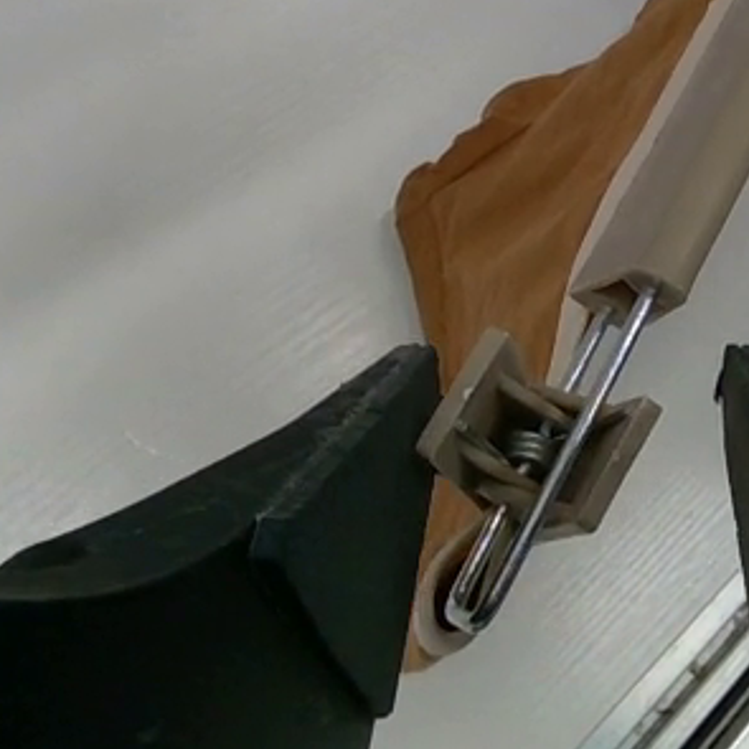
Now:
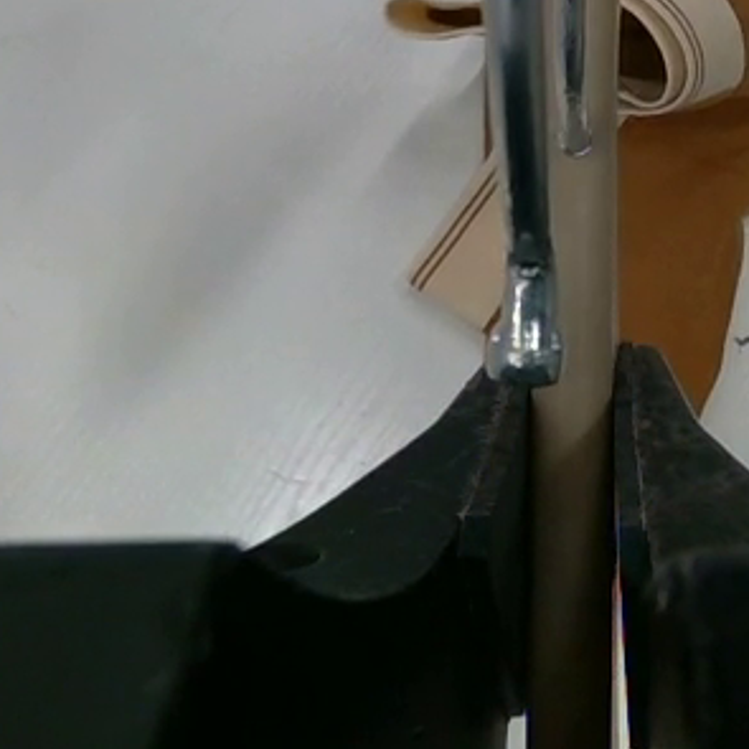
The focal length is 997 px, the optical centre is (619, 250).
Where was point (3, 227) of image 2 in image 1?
out of view
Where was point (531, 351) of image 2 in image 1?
moved
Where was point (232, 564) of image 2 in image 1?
on the gripper
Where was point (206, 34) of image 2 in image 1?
[204, 16]
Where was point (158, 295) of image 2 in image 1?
[69, 233]
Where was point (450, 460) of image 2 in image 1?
on the gripper
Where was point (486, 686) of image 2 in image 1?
on the gripper
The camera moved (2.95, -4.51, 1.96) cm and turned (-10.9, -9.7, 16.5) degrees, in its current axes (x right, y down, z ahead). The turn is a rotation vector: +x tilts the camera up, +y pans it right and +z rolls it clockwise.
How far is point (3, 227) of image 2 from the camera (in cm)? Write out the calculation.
Match in image 1: out of view, so can't triangulate
Estimated depth ≈ 36.7 cm
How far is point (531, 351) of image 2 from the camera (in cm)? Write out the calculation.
Match in image 1: it moved, so can't triangulate
Estimated depth ≈ 11.5 cm
